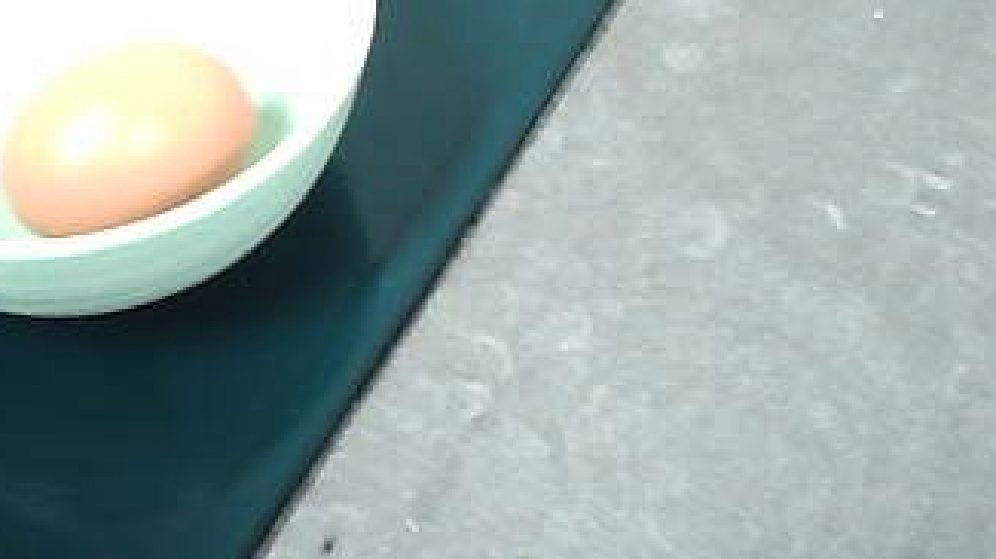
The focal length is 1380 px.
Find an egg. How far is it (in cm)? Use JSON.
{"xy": [142, 126], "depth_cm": 29.4}
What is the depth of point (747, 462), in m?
0.292
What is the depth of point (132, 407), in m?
0.302
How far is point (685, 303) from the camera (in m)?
0.316
